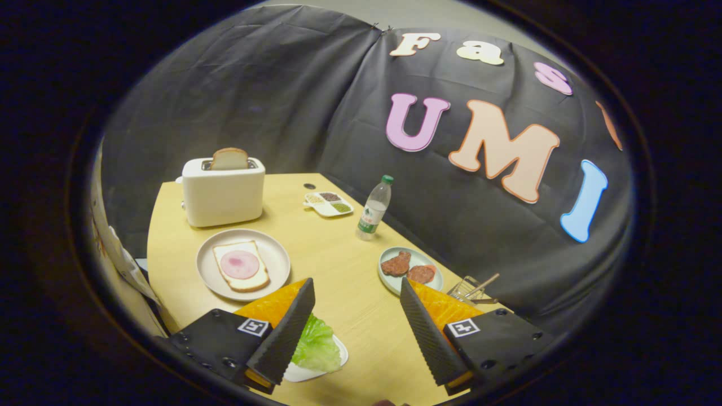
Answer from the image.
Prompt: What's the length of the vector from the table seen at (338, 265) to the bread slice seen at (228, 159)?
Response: approximately 404 millimetres

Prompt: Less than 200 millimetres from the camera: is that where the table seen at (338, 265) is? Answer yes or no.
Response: no

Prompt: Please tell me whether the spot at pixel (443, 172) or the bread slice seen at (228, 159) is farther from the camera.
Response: the spot at pixel (443, 172)

